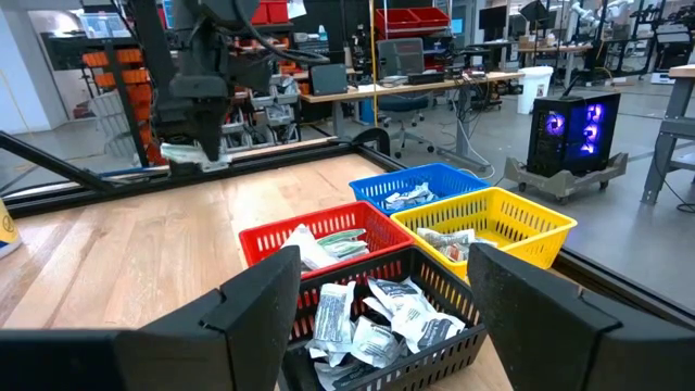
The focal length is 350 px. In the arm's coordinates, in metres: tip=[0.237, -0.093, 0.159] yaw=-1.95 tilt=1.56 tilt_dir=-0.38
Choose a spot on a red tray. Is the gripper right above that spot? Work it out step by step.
Red tray: pixel (262, 239)
Going straight down, the gripper lands: below the image
Gap right in the image ≈ -0.114 m
Gap up in the image ≈ 0.244 m
Image right, in the arm's axes = (cos(yaw), sin(yaw)) = (cos(-1.95), sin(-1.95)) = (-0.370, -0.929)
Image up, in the arm's axes = (-sin(yaw), cos(yaw)) = (0.929, -0.370)
Move = gap right × image right + gap up × image up = -0.114 × (-0.370, -0.929) + 0.244 × (0.929, -0.370) = (0.269, 0.016) m
Target = tip + move = (0.237, -0.093) + (0.269, 0.016) = (0.506, -0.077) m
Distance to move = √(0.269² + 0.016²) = 0.269 m
Lined up (within 0.02 m)? 0.269 ≥ 0.02, so no
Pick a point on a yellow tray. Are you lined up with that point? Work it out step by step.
Yellow tray: pixel (527, 228)
Going straight down, the gripper lands: below the image
Gap right in the image ≈ 0.177 m
Gap up in the image ≈ 0.255 m
Image right, in the arm's axes = (cos(yaw), sin(yaw)) = (cos(-1.95), sin(-1.95)) = (-0.370, -0.929)
Image up, in the arm's axes = (-sin(yaw), cos(yaw)) = (0.929, -0.370)
Move = gap right × image right + gap up × image up = 0.177 × (-0.370, -0.929) + 0.255 × (0.929, -0.370) = (0.171, -0.259) m
Target = tip + move = (0.237, -0.093) + (0.171, -0.259) = (0.408, -0.352) m
Distance to move = √(0.171² + (-0.259)²) = 0.310 m
Lined up (within 0.02 m)? 0.310 ≥ 0.02, so no
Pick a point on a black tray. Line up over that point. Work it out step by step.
Black tray: pixel (426, 367)
Going straight down, the gripper lands: below the image
Gap right in the image ≈ 0.031 m
Gap up in the image ≈ 0.086 m
Image right, in the arm's axes = (cos(yaw), sin(yaw)) = (cos(-1.95), sin(-1.95)) = (-0.370, -0.929)
Image up, in the arm's axes = (-sin(yaw), cos(yaw)) = (0.929, -0.370)
Move = gap right × image right + gap up × image up = 0.031 × (-0.370, -0.929) + 0.086 × (0.929, -0.370) = (0.068, -0.061) m
Target = tip + move = (0.237, -0.093) + (0.068, -0.061) = (0.305, -0.154) m
Distance to move = √(0.068² + (-0.061)²) = 0.091 m
Lined up already (within 0.02 m)? 0.091 ≥ 0.02, so no
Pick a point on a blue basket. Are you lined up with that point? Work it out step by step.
Blue basket: pixel (450, 180)
Going straight down, the gripper lands: below the image
Gap right in the image ≈ 0.125 m
Gap up in the image ≈ 0.383 m
Image right, in the arm's axes = (cos(yaw), sin(yaw)) = (cos(-1.95), sin(-1.95)) = (-0.370, -0.929)
Image up, in the arm's axes = (-sin(yaw), cos(yaw)) = (0.929, -0.370)
Move = gap right × image right + gap up × image up = 0.125 × (-0.370, -0.929) + 0.383 × (0.929, -0.370) = (0.310, -0.258) m
Target = tip + move = (0.237, -0.093) + (0.310, -0.258) = (0.547, -0.351) m
Distance to move = √(0.310² + (-0.258)²) = 0.403 m
Lined up (within 0.02 m)? 0.403 ≥ 0.02, so no
